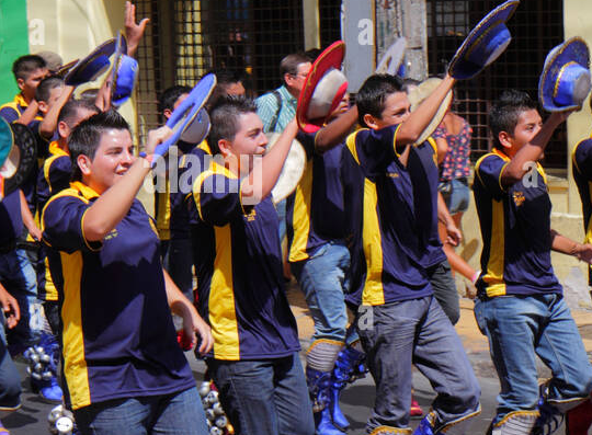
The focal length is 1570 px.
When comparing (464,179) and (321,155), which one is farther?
(464,179)

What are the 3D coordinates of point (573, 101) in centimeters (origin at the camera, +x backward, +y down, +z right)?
(-695, -51, 121)

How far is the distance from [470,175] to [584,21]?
1.79 m

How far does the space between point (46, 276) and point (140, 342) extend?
163 inches

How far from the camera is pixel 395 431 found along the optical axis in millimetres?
6637

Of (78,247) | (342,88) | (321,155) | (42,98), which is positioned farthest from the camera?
(42,98)

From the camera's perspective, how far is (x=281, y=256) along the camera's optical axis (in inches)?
242

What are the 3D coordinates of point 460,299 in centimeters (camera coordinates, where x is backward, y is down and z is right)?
(-1313, 68, 136)

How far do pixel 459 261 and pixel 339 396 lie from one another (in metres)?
1.06

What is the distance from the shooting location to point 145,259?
5454 mm

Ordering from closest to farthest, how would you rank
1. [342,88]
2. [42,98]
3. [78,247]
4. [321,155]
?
[78,247] → [342,88] → [321,155] → [42,98]

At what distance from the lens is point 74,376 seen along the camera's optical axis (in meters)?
5.38

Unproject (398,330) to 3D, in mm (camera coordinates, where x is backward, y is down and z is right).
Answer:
(-6789, 485, 439)

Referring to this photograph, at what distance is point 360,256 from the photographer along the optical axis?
7.12m

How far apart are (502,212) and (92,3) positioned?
8153mm

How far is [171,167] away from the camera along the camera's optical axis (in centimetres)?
654

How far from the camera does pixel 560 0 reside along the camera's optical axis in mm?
12617

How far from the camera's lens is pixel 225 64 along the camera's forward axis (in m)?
14.4

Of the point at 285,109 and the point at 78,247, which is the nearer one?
the point at 78,247

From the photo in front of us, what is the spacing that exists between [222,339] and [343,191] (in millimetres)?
2869

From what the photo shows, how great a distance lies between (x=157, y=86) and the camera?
588 inches

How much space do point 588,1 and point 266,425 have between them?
22.7ft

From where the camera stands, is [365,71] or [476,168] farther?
[365,71]
